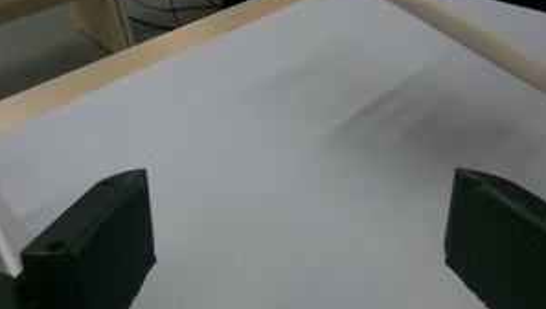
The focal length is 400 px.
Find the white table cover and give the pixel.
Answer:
(293, 171)

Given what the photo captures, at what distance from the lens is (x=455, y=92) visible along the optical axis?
368mm

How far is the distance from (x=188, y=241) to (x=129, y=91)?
0.20m

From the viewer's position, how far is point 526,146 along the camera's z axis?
1.025 ft

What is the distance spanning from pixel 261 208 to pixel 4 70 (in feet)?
6.62

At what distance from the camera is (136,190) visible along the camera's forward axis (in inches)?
3.56

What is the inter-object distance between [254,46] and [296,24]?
72 mm

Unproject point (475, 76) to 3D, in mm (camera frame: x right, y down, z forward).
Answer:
(195, -75, 387)

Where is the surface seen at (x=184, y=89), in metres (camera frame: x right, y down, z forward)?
(-0.087, -0.064, 0.391)

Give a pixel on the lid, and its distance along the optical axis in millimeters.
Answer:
(458, 21), 228 millimeters

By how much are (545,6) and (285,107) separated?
0.87m

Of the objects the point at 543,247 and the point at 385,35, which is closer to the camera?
the point at 543,247

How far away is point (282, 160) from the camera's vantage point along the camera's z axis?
0.31m

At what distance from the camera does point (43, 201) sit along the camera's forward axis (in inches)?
11.26

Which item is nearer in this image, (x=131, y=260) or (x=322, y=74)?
(x=131, y=260)

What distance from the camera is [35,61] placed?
6.113 feet

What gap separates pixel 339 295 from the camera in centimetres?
22.5

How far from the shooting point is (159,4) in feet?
7.15
